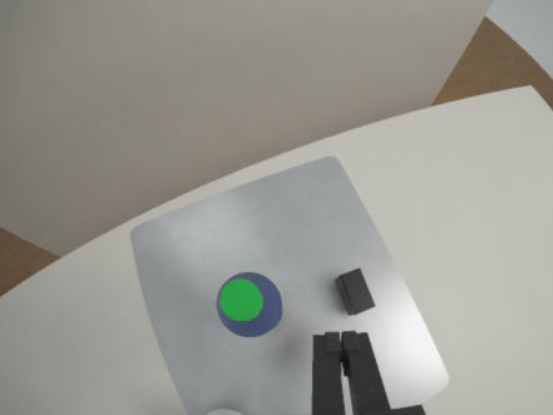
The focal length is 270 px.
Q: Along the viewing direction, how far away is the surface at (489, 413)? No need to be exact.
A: Roughly 24 centimeters
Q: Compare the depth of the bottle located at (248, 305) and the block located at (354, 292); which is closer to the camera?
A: The bottle
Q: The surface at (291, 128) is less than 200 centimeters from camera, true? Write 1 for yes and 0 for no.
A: 1
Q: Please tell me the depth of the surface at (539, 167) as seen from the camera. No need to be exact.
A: Roughly 43 centimeters
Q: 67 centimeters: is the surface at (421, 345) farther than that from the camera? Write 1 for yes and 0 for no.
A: 0
